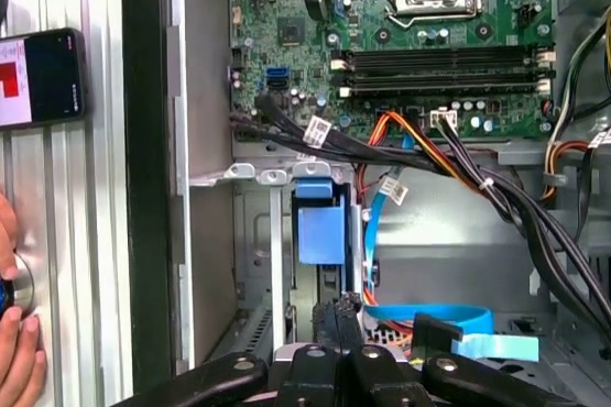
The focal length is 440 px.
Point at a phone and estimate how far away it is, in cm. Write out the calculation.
Location: (18, 80)
Opposite edges: (15, 36), (23, 126)
Span in pixels = sqrt((23 - 15)**2 + (126 - 36)**2) = 90 px
Physical span ~ 7.8 cm
Distance = focal length * physical span / span in pixels = 440 * 7.8 / 90 = 38.1 cm
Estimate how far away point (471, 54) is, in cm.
32.0
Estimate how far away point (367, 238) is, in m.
0.294
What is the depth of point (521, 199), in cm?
26.5
